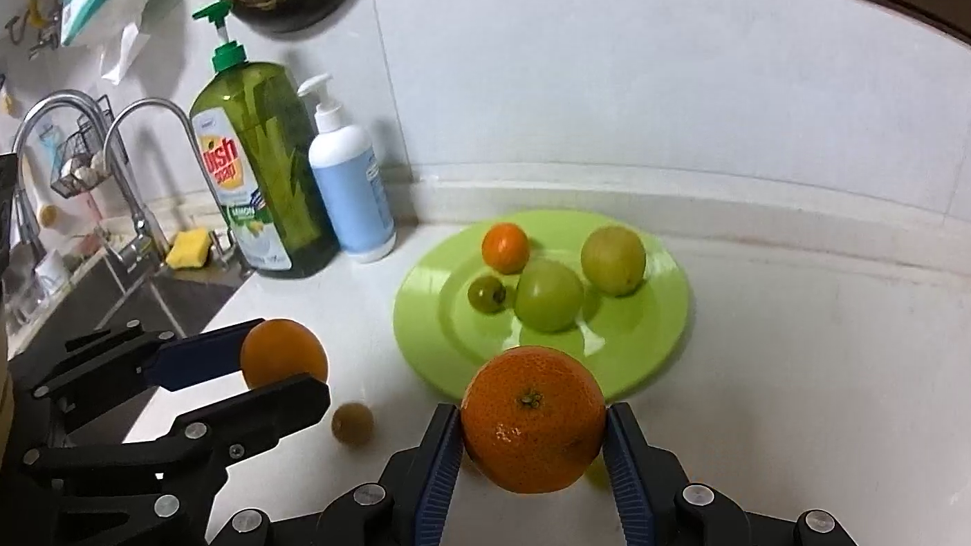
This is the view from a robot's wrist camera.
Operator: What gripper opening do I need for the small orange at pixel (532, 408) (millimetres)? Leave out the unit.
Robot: 38
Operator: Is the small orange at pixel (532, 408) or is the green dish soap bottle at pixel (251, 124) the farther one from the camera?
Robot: green dish soap bottle
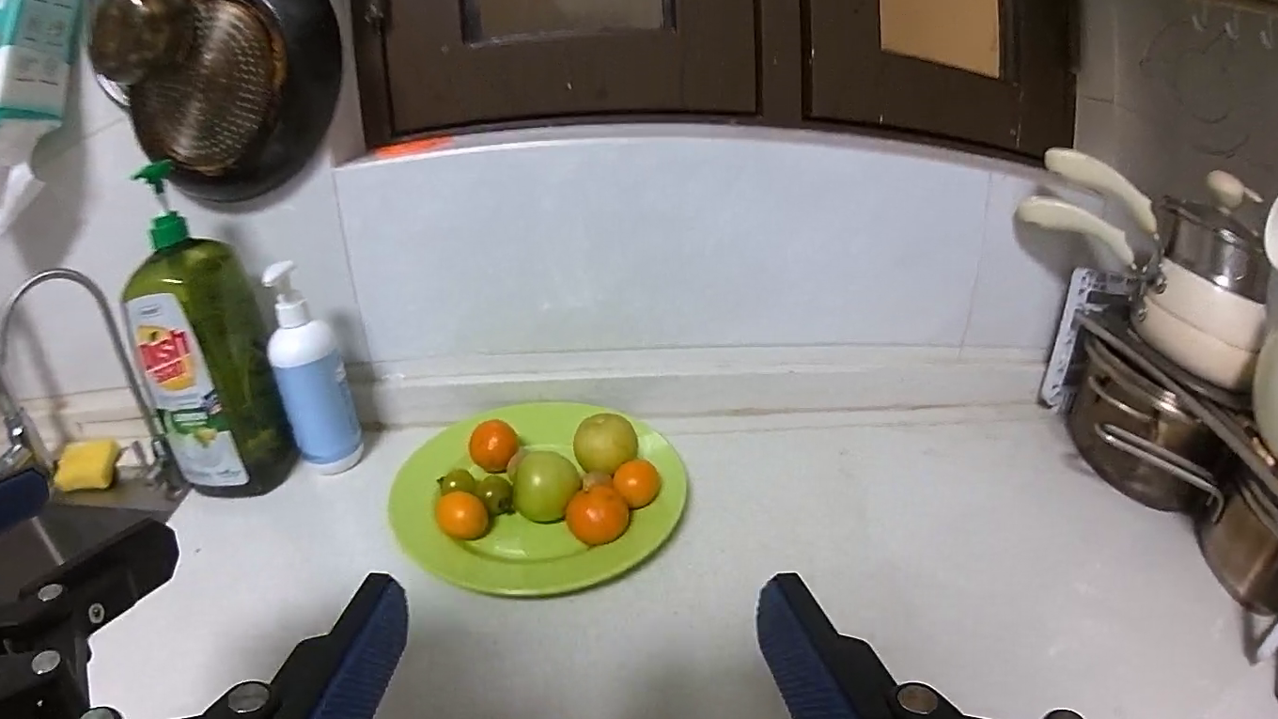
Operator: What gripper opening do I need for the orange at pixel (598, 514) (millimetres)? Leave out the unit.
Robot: 40
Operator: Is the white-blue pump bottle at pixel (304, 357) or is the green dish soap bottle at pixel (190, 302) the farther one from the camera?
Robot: white-blue pump bottle
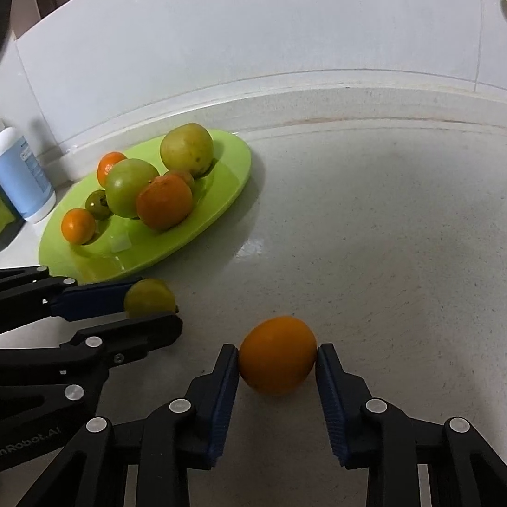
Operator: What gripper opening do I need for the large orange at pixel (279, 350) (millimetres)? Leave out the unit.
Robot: 34
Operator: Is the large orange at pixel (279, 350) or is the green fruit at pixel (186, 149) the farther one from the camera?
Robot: green fruit
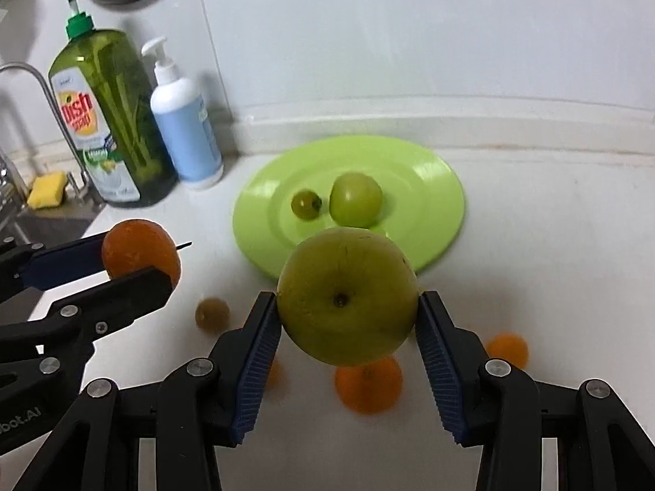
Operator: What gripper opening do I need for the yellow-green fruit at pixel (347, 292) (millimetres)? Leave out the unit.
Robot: 44
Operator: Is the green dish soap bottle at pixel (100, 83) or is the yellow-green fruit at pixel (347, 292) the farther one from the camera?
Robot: green dish soap bottle
